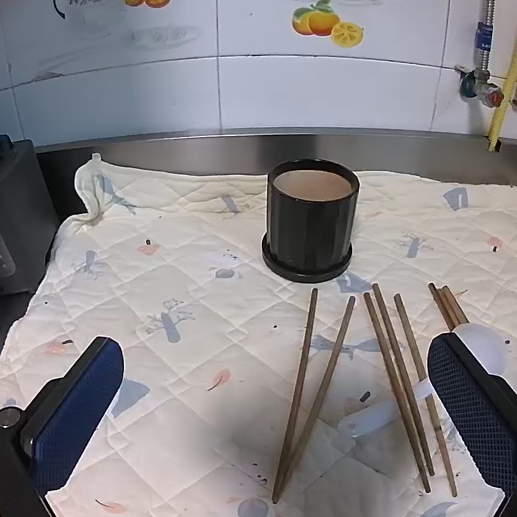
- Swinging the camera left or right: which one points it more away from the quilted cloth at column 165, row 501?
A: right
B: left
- A
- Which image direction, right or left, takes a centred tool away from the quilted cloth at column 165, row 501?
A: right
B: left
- A
